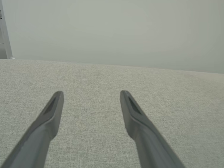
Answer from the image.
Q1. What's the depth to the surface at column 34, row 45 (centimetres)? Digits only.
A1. 62.3

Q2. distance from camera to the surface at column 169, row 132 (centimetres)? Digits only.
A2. 26.3

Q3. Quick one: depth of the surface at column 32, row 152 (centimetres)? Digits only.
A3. 5.8

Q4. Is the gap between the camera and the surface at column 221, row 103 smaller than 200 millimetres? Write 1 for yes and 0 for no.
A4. 0

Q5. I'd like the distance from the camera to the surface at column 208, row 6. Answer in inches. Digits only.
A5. 25.2

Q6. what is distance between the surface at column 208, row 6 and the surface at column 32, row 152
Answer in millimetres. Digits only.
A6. 797

